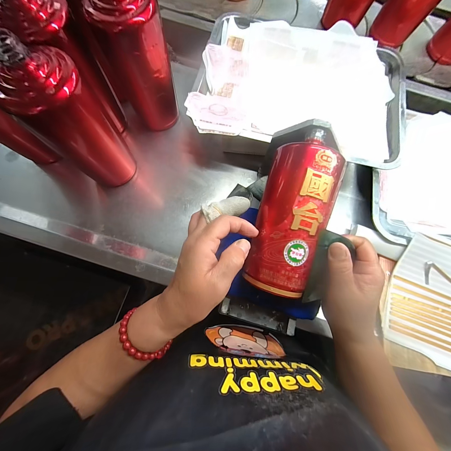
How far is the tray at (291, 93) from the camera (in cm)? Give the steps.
Edge pixels: (187, 95), (403, 137)
Real size ≈ 37.7 cm
Apparent size = √((403 - 187)² + (137 - 95)²) = 220 px
Focal length ≈ 200 px
Depth = focal length × real size / apparent size = 200 × 37.7 / 220 = 34.3 cm
